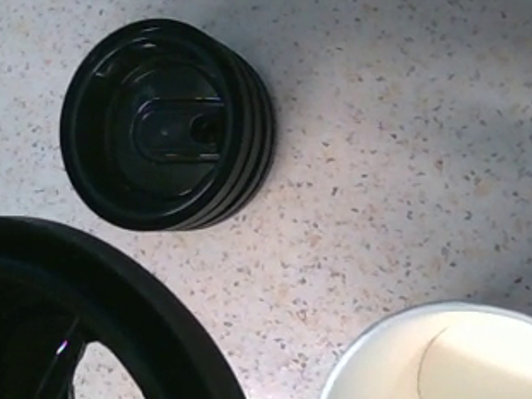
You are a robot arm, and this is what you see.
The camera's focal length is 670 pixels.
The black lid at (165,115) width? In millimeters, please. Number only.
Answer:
95
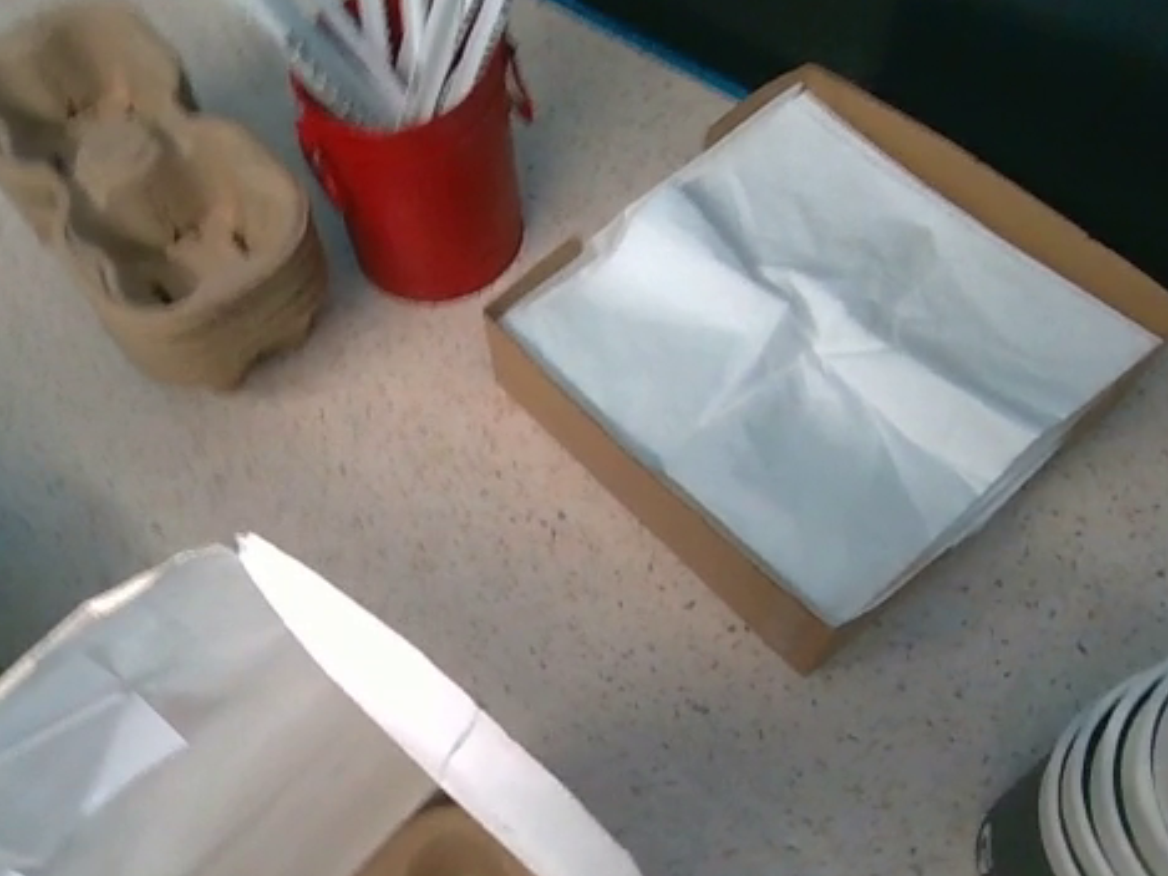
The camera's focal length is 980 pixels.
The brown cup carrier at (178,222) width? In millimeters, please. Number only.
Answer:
100
